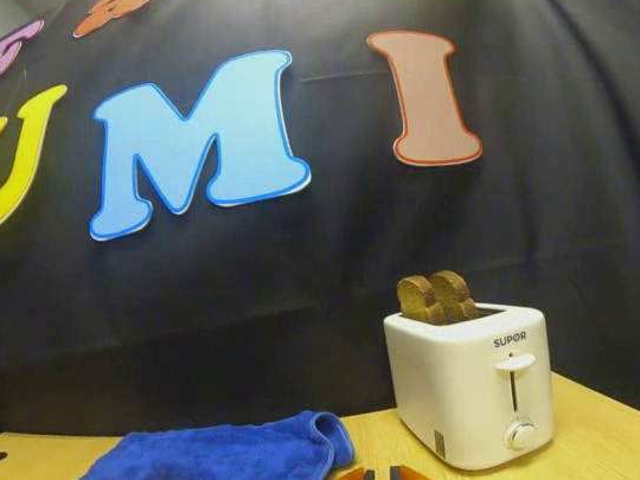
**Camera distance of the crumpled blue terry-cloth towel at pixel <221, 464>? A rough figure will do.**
Roughly 334 millimetres

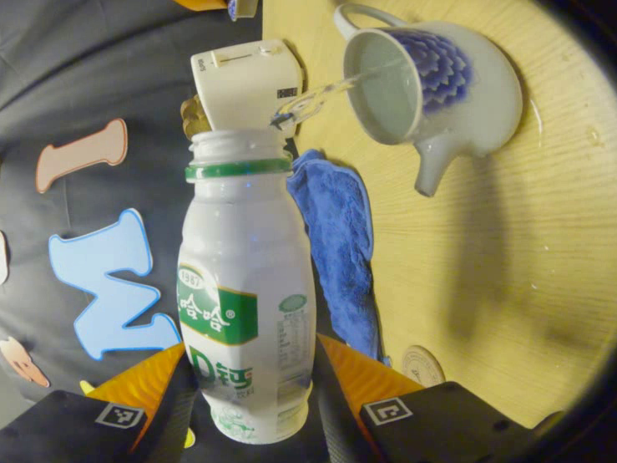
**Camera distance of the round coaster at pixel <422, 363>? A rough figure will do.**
Roughly 259 millimetres

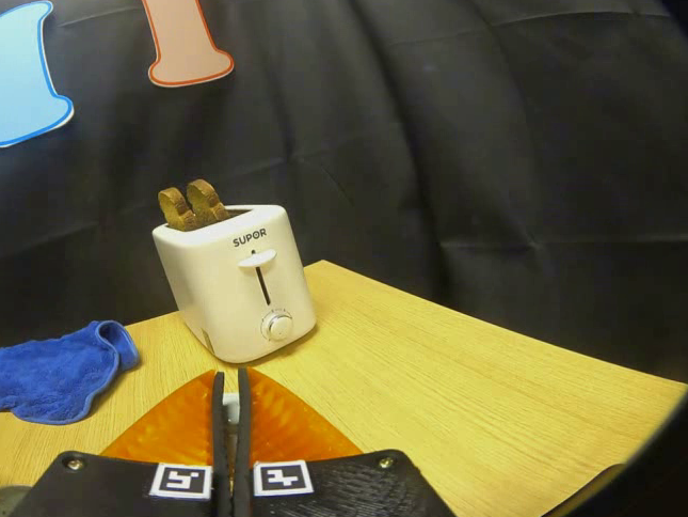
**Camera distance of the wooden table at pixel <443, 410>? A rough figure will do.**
Roughly 228 millimetres

